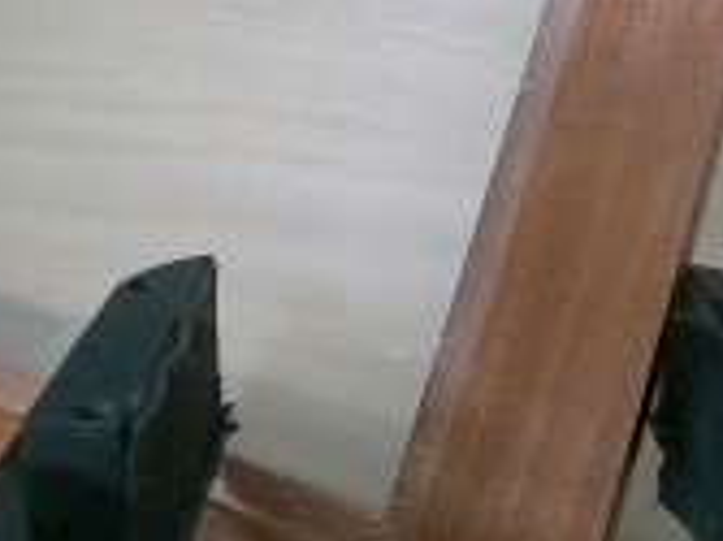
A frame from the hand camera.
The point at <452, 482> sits 8.3 centimeters from the camera.
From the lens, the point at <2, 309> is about 19.5 centimeters away.
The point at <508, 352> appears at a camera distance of 8.5 centimeters.
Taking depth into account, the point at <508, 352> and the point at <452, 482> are 1.3 centimeters apart.
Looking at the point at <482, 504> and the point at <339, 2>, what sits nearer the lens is the point at <482, 504>.
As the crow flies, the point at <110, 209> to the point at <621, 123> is 13.4 centimeters.
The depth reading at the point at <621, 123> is 8.7 centimeters.
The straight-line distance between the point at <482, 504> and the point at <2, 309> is 14.2 centimeters.
